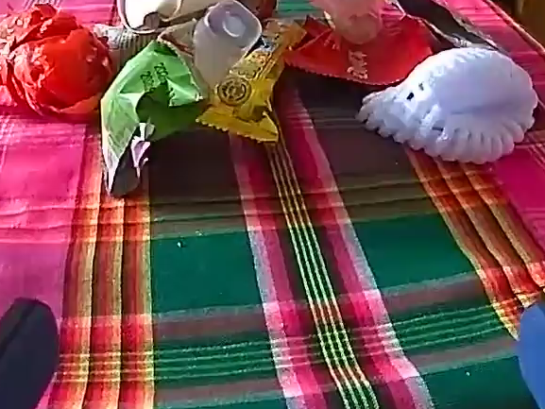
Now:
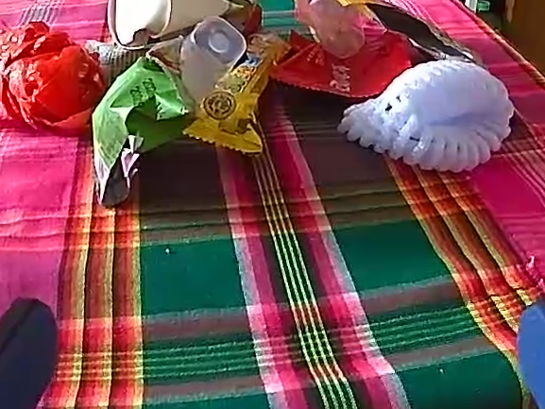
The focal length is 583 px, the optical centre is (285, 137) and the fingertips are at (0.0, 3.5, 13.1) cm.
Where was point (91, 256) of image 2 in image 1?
[99, 249]
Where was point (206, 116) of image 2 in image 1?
[220, 103]
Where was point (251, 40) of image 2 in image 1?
[266, 24]
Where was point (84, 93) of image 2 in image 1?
[92, 79]
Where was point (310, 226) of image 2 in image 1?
[328, 219]
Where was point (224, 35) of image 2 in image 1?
[239, 18]
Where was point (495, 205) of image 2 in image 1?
[518, 198]
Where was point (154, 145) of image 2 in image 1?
[166, 133]
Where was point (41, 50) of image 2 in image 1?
[47, 33]
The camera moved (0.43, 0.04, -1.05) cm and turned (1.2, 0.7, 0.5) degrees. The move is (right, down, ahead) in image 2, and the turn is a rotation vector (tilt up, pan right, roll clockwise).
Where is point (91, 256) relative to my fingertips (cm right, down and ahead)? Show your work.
In image 1: (99, 249)
Lens distortion: too large to triangulate
Estimated depth ≈ 21.5 cm
Right of the camera ≈ -7.6 cm
Down from the camera ≈ 4.6 cm
From the fingertips = (right, down, depth) - fingertips = (-7.6, 4.6, 21.5) - (0.0, 3.5, 13.1) = (-7.6, 1.1, 8.4) cm
Is that point where the fingertips would close? no
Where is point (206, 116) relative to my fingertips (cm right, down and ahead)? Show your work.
In image 1: (220, 103)
Lens distortion: small
Without the rotation = (220, 103) rotated by (-1.2, -0.7, -0.5) degrees = (213, 116)
Parallax in x = 213 - 206 = 7 px, too small to triangulate
Estimated depth ≈ 25.6 cm
Right of the camera = (x - centre x) · depth / focal length = (206 - 285) · 25.6 / 583 = -3.5 cm
Down from the camera = (y - centre y) · depth / focal length = (116 - 137) · 25.6 / 583 = -0.9 cm
From the fingertips = (right, down, depth) - fingertips = (-3.5, -0.9, 25.6) - (0.0, 3.5, 13.1) = (-3.5, -4.4, 12.5) cm
Is that point where the fingertips would close? no
